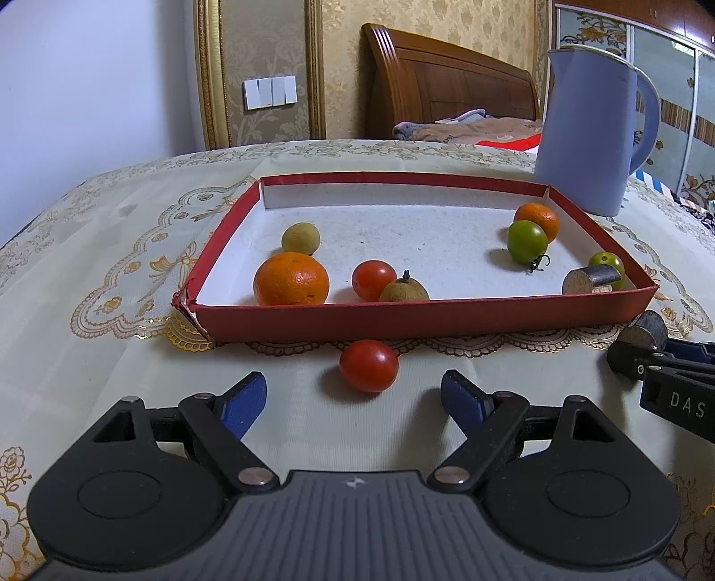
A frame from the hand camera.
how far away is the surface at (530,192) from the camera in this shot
32.0 cm
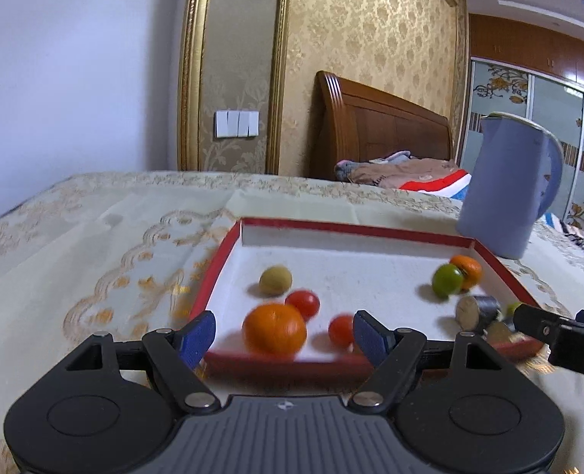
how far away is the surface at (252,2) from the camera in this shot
75.4 cm
